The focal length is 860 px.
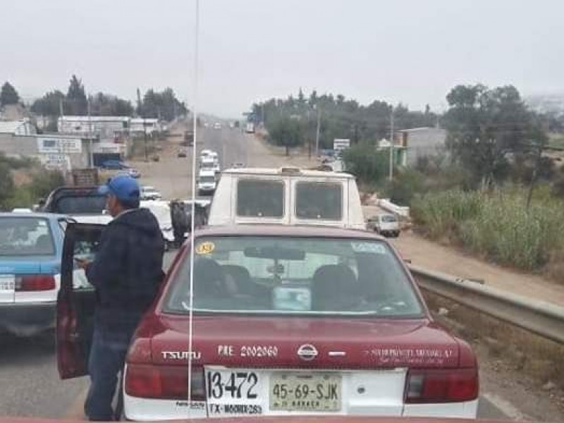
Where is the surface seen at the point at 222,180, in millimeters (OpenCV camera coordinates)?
(-785, -413, 11273)

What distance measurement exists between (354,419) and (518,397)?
4210 mm

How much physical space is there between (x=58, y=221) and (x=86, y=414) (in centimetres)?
443

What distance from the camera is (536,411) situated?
6.02 m

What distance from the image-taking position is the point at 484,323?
29.5 feet

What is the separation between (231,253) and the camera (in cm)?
458

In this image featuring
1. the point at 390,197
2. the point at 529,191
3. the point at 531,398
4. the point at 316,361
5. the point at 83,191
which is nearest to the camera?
the point at 316,361

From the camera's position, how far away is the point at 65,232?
5.11 metres

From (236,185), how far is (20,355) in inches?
153

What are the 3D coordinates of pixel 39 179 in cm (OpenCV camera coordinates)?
(-2046, -271, 7225)

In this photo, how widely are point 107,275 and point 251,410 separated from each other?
4.68ft

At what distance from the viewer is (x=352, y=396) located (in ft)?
11.9

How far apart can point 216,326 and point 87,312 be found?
5.57 feet

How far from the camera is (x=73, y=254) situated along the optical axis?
5.17 m

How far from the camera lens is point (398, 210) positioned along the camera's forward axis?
4884 cm

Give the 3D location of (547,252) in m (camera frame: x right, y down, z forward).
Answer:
(6.80, 1.06, 21.92)

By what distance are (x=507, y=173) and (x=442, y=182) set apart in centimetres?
696

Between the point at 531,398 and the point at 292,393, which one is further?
the point at 531,398

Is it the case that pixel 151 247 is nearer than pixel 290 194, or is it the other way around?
pixel 151 247

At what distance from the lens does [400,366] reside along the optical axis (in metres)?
3.64

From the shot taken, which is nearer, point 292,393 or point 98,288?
point 292,393

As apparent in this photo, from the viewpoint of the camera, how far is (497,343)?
27.0 ft

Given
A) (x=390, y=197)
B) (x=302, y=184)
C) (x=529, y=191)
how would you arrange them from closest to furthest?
(x=302, y=184) → (x=529, y=191) → (x=390, y=197)
